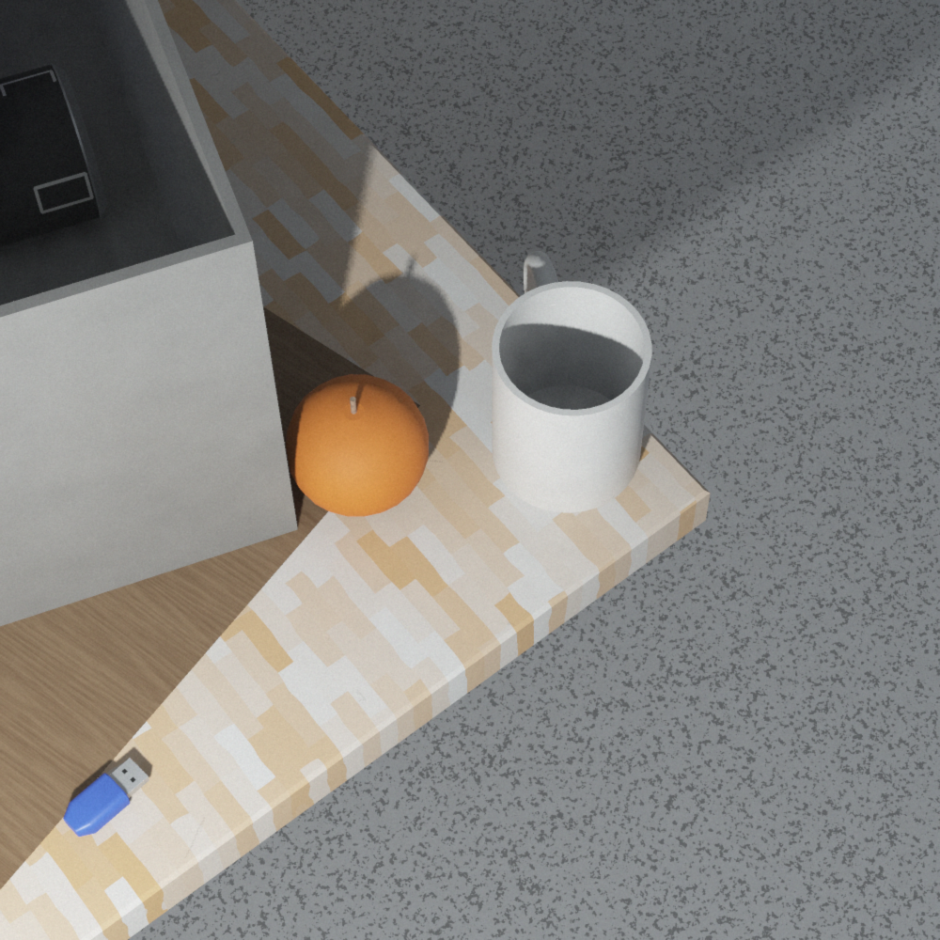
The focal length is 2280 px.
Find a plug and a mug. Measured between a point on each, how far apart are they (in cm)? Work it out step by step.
Plug: at (104, 799), depth: about 93.8 cm
Mug: at (568, 370), depth: about 103.2 cm
Difference in the image plane: about 26.6 cm
Depth difference = 103.2 - 93.8 = 9.4 cm
Straight-line distance = sqrt(difference in the image plane^2 + depth difference^2) = sqrt(26.6^2 + 9.4^2) = 28.2 cm
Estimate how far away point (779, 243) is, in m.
2.15
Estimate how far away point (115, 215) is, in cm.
109.3
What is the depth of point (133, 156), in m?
1.11
